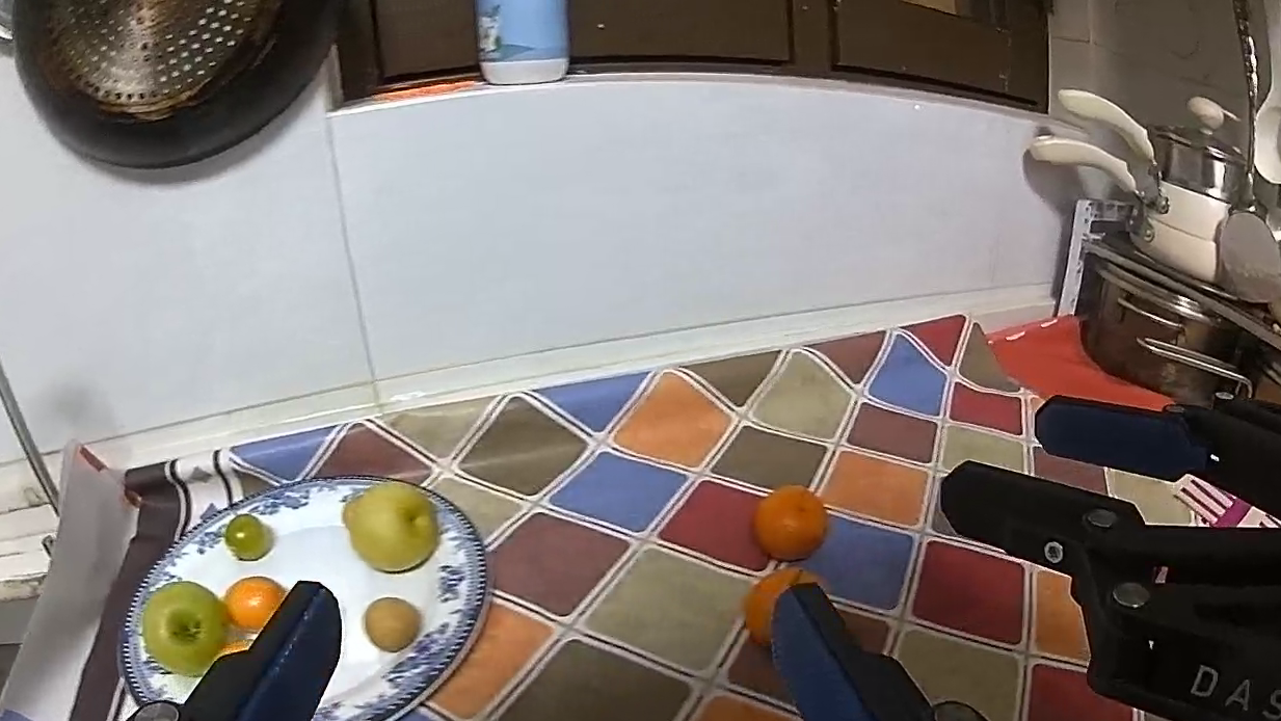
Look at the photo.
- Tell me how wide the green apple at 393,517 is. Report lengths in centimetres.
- 5.0 cm
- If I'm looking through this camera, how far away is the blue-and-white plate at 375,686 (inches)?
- 10.7 in
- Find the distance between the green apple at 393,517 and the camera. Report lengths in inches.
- 13.1 in
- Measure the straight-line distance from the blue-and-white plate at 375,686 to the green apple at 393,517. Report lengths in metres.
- 0.094 m
